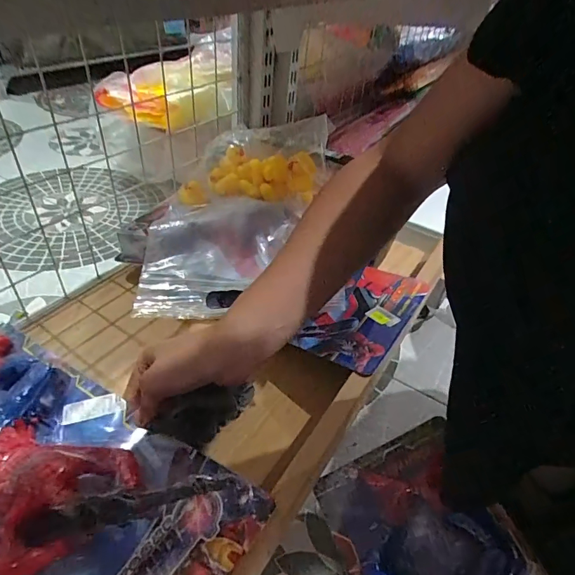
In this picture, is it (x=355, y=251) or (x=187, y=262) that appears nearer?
(x=355, y=251)

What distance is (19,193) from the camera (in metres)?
0.87

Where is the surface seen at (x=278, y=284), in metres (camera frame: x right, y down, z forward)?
(-0.007, -0.003, 0.336)

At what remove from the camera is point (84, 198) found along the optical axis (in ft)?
2.92

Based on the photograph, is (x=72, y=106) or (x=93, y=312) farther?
(x=72, y=106)

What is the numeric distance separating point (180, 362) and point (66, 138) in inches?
40.08

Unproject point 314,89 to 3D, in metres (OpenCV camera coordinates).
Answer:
(0.056, -0.415, 0.871)

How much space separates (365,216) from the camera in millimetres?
339

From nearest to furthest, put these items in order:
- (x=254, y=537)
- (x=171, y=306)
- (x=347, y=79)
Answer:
(x=254, y=537)
(x=171, y=306)
(x=347, y=79)

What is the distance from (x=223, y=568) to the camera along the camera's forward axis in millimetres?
265

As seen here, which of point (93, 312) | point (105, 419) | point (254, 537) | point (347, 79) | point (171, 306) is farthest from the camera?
point (347, 79)

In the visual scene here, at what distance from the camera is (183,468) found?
33.2 centimetres

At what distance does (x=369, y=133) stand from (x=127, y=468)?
0.71m

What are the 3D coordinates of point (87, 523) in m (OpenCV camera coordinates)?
(-0.140, 0.165, 0.291)

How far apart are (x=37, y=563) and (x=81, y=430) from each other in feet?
0.33

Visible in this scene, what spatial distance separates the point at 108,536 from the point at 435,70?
3.828 feet

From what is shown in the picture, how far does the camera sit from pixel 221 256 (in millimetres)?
465

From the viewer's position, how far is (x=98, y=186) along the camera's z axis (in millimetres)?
940

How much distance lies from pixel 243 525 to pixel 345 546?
163mm

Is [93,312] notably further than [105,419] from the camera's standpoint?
Yes

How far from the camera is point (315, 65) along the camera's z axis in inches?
31.21

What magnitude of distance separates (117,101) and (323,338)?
2.141ft

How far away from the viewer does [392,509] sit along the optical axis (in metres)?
0.39
